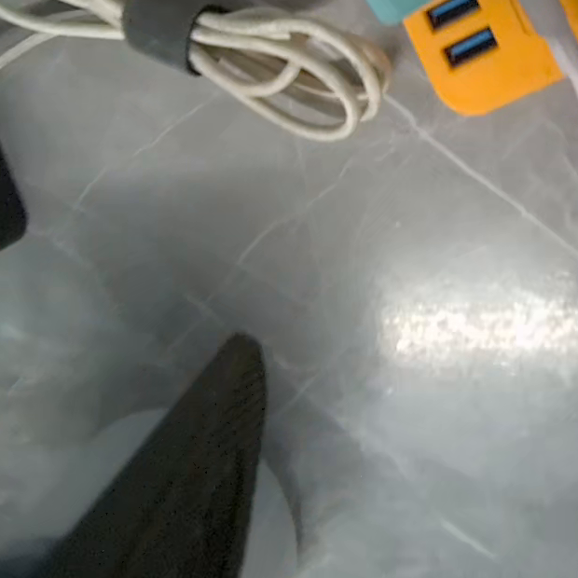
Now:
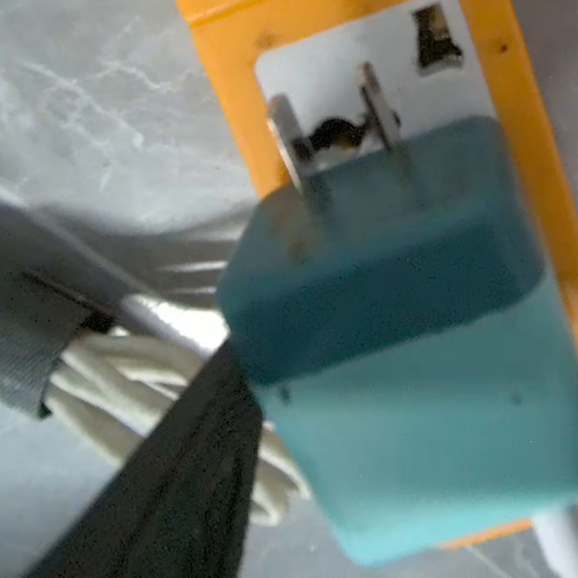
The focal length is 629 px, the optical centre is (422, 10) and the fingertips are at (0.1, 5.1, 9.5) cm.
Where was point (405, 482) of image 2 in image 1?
out of view
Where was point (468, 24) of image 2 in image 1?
out of view
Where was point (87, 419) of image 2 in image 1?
[219, 64]
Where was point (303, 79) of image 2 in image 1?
out of view
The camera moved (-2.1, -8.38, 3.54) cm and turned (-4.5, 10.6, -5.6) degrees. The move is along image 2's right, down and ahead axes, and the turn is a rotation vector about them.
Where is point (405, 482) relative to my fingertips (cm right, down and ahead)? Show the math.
Match in image 1: out of view, so can't triangulate
Depth by eye ≈ 8.2 cm
Right of the camera ≈ -0.2 cm
Down from the camera ≈ 5.7 cm
From the fingertips = (right, down, depth) − fingertips = (-0.2, 5.7, 8.2) − (0.1, 5.1, 9.5) = (-0.3, 0.6, -1.3) cm
Would the fingertips close on that exact spot? yes
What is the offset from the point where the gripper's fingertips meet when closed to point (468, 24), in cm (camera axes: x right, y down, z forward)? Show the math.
Match in image 1: out of view, so can't triangulate
Depth by eye ≈ 9.6 cm
Right of the camera = (x − centre x) × depth ÷ focal length = (468 − 422) × 9.6 ÷ 629 = 0.7 cm
Down from the camera = (y − centre y) × depth ÷ focal length = (24 − 10) × 9.6 ÷ 629 = 0.2 cm
From the fingertips = (right, down, depth) − fingertips = (0.7, 0.2, 9.6) − (0.1, 5.1, 9.5) = (0.6, -4.9, 0.1) cm
Would the fingertips close on that exact spot? no
